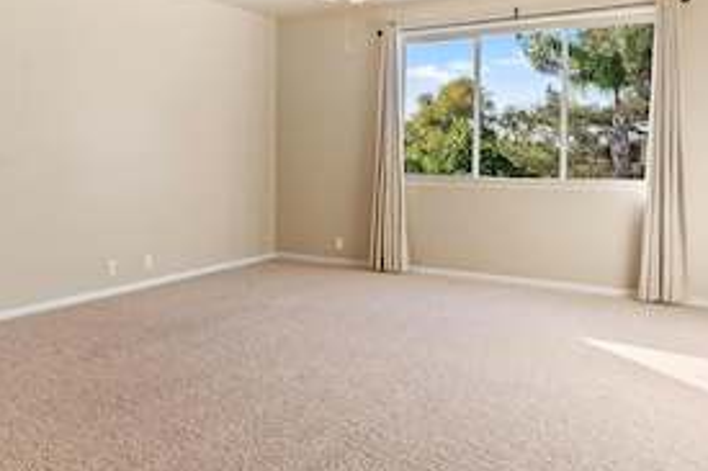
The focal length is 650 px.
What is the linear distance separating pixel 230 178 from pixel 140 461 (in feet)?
14.6

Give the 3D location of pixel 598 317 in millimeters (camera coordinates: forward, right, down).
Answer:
(5138, 1763, 568)

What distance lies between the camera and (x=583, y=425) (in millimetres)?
3150

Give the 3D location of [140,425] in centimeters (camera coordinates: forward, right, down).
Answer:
(289, -96, 83)

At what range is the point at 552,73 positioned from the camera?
6063 mm

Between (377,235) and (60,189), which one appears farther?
(377,235)

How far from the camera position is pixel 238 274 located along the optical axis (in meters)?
6.50

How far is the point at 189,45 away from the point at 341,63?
1.70 m

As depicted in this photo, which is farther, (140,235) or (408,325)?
(140,235)

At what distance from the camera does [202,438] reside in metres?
2.80

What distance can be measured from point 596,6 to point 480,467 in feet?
14.6

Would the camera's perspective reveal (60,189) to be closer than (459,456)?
No

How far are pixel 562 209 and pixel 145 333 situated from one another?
3800 mm

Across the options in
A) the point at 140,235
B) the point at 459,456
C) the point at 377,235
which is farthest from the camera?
the point at 377,235

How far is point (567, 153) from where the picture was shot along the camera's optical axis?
6.08 m

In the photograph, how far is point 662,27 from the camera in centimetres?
540

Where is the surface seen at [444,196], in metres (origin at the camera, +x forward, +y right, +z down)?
(6.60, 0.85, -0.42)

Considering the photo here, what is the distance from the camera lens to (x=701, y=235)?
18.4ft

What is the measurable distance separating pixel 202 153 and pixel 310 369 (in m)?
3.23

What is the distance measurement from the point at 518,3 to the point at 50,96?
13.8 feet

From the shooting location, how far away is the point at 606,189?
5.91 m

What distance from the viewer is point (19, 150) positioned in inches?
177

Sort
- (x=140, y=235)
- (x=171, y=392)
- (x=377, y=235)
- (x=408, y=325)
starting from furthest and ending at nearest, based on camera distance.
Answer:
(x=377, y=235)
(x=140, y=235)
(x=408, y=325)
(x=171, y=392)
